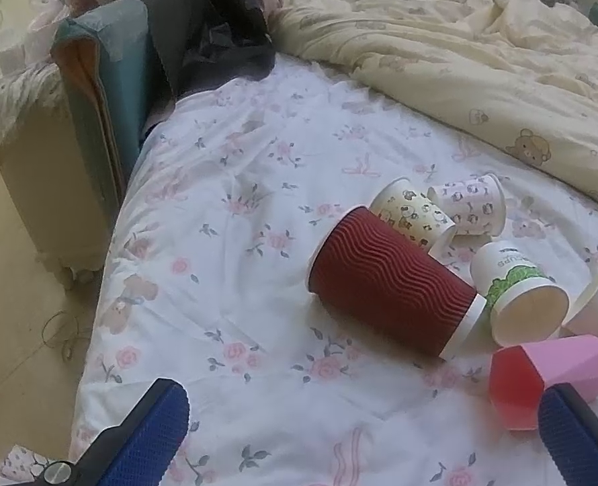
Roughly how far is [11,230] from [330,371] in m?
1.40

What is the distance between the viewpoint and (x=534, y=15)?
35.71 inches

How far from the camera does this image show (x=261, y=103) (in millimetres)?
651

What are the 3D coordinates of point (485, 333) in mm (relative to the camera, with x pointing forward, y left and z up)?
(324, -159, -77)

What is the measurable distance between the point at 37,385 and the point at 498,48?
4.227 ft

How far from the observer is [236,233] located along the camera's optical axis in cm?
42.1

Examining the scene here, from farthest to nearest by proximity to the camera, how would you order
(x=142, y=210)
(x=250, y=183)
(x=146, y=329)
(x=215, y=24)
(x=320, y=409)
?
(x=215, y=24) > (x=250, y=183) > (x=142, y=210) > (x=146, y=329) > (x=320, y=409)

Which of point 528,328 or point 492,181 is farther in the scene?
point 492,181

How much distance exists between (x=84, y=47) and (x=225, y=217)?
273mm

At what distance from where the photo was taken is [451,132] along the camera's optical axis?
0.60 m

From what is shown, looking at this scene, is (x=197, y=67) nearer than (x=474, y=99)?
No

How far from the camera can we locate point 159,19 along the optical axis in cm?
57.9

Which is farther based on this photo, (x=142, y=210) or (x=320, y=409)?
(x=142, y=210)

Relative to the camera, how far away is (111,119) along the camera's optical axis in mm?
475

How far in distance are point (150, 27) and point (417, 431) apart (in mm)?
628

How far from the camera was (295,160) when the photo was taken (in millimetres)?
531

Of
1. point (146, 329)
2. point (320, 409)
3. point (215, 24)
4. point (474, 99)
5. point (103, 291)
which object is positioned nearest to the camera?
point (320, 409)

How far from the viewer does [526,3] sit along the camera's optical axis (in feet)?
3.08

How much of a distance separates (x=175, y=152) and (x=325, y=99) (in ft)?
0.93

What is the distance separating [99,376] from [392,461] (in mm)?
226

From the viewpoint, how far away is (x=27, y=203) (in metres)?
0.78

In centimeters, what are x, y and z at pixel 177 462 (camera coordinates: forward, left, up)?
(24.5, 8.8, -14.6)

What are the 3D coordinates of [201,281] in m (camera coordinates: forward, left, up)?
(0.363, 0.088, -0.034)
